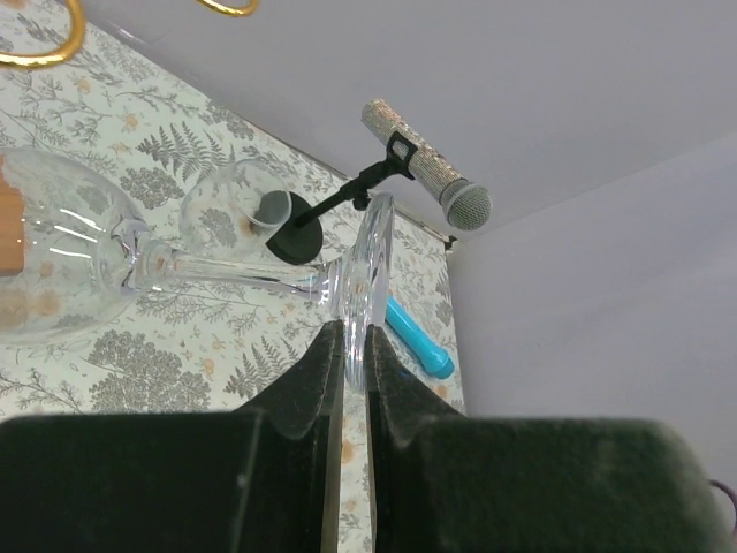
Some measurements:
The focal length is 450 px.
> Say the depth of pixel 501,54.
Roughly 0.627 metres from the viewpoint.
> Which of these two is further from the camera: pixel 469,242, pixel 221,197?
Pixel 469,242 is further.
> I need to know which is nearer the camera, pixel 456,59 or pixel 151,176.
The nearer one is pixel 151,176.
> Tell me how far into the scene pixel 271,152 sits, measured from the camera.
0.699 metres, roughly.
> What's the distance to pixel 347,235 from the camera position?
It's about 0.775 metres away.
